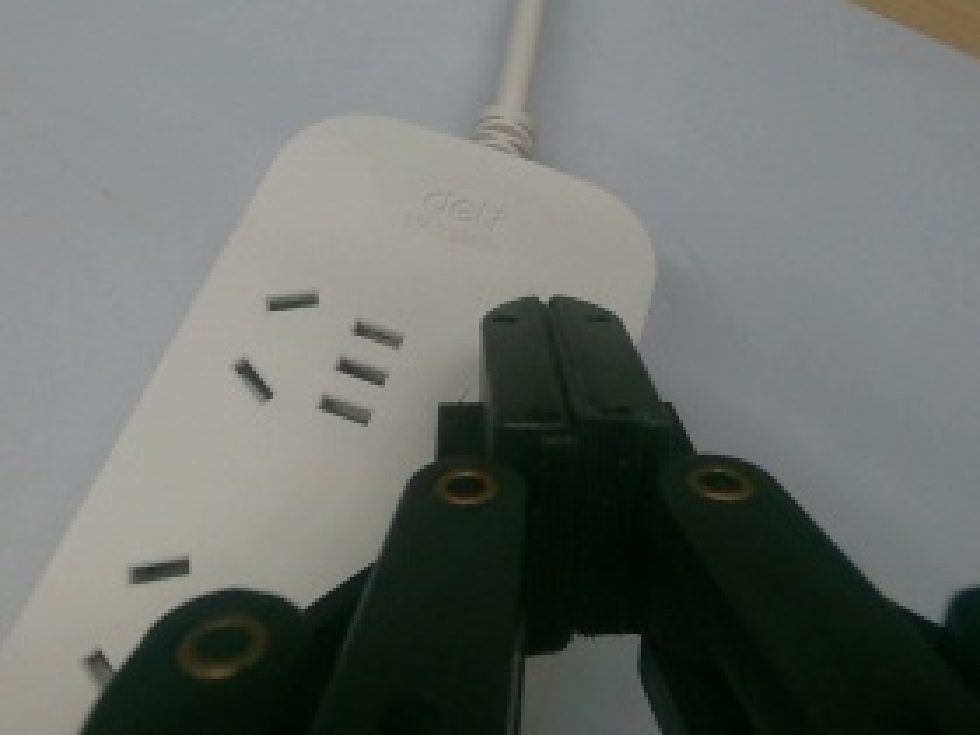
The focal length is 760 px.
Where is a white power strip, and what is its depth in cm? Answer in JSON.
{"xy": [407, 229], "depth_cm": 12.3}
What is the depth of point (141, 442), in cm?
10.6
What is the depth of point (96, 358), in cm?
14.4
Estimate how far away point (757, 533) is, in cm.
6.4
